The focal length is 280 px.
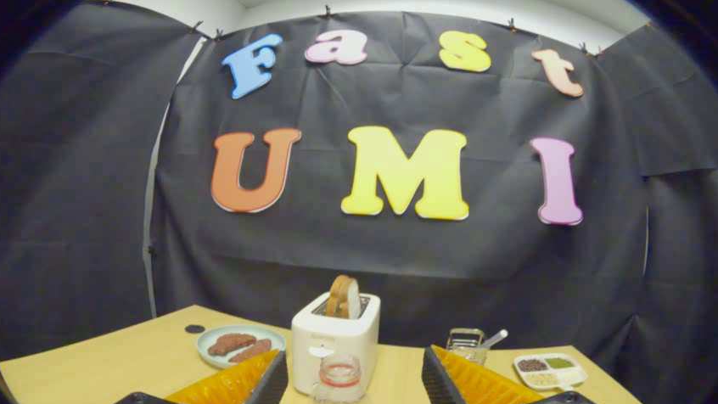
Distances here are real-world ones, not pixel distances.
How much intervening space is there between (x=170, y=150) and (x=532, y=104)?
4.477ft

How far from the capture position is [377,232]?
736 millimetres

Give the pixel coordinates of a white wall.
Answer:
[415, 0]

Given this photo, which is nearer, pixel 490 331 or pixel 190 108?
pixel 490 331

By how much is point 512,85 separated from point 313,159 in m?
0.746

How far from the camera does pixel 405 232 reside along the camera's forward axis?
723 mm

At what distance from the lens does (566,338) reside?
1.856 ft

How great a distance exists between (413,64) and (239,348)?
1.097m

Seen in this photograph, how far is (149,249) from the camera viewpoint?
2.827 feet

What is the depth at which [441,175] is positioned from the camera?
747 millimetres

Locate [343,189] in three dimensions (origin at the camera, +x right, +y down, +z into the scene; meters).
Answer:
(-0.044, -0.041, 0.784)

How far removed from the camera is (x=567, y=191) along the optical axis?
2.163 feet

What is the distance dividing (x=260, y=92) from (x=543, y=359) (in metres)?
1.314

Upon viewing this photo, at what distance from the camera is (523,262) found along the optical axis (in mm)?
645

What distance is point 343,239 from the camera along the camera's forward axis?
74.6cm

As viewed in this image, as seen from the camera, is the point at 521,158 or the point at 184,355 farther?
the point at 521,158

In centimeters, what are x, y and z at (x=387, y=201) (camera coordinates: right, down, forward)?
(7.7, -0.3, 75.6)

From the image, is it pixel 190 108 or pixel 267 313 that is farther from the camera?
pixel 190 108
